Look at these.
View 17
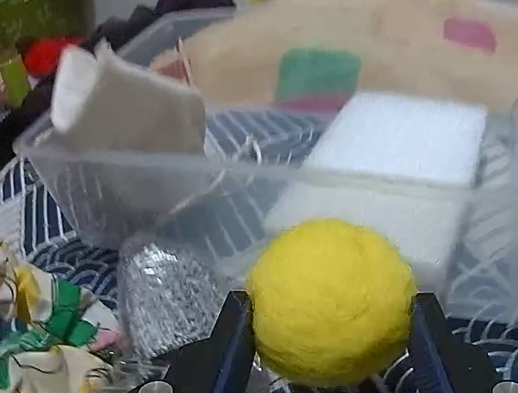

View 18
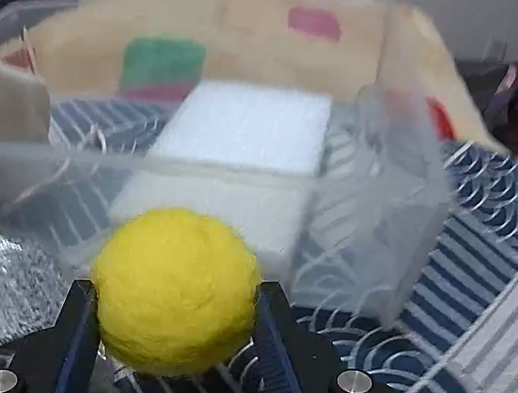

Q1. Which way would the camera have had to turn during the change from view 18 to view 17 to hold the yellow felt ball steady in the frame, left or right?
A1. Right

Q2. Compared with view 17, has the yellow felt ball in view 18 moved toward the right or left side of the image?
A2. Left

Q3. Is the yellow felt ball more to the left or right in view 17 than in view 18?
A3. Right

